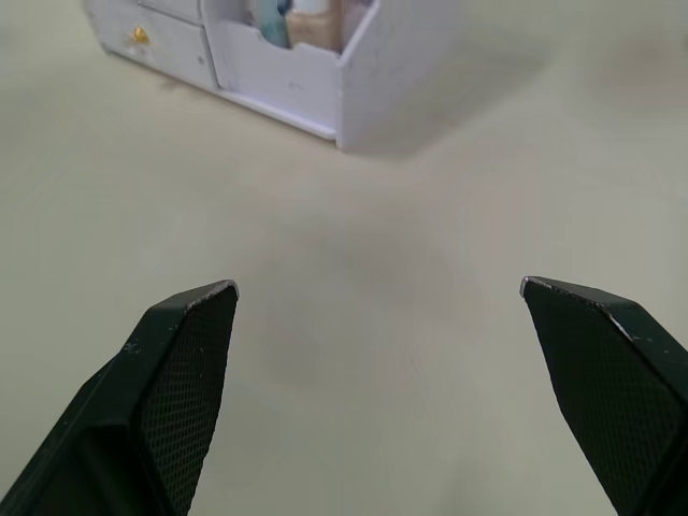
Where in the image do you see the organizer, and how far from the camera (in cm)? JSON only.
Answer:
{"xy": [291, 55], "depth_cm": 27.4}

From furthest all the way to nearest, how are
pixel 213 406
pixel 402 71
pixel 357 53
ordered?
pixel 402 71 → pixel 357 53 → pixel 213 406

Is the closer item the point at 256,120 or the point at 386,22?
the point at 386,22

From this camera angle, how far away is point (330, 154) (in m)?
0.304

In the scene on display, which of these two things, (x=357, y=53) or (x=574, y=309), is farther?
(x=357, y=53)

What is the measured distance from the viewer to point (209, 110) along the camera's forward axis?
0.340 metres

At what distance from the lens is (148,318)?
0.071 metres

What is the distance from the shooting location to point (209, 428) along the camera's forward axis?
0.080 metres

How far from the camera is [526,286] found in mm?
102

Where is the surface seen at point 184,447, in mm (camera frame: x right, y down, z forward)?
(-26, 32, 69)

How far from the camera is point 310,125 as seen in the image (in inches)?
11.99

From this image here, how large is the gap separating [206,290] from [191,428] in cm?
2.9

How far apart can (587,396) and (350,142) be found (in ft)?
0.837

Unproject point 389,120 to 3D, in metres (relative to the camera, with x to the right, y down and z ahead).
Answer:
(0.034, -0.101, 0.326)

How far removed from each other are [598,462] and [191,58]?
0.352 meters

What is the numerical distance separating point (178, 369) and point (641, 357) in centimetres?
7.1

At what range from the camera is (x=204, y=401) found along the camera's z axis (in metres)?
0.078

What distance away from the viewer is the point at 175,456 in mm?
66
